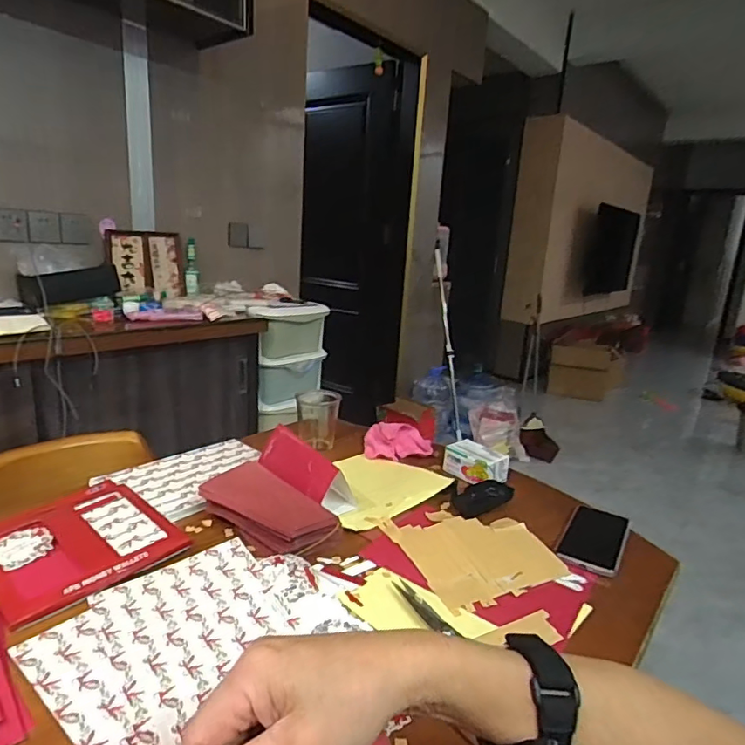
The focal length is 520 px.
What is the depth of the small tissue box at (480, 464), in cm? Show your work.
Opposite edges: (444, 449), (508, 477)
Physical size ≈ 12.3 cm
Apparent size = √((508 − 444)² + (477 − 449)²) = 70 px
Depth = focal length × physical size ÷ apparent size = 520 × 12.3 ÷ 70 = 91.4 cm
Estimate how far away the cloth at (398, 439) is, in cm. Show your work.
Opposite edges: (363, 439), (432, 444)
Physical size ≈ 13.1 cm
Apparent size = √((432 − 363)² + (444 − 439)²) = 69 px
Depth = focal length × physical size ÷ apparent size = 520 × 13.1 ÷ 69 = 98.7 cm
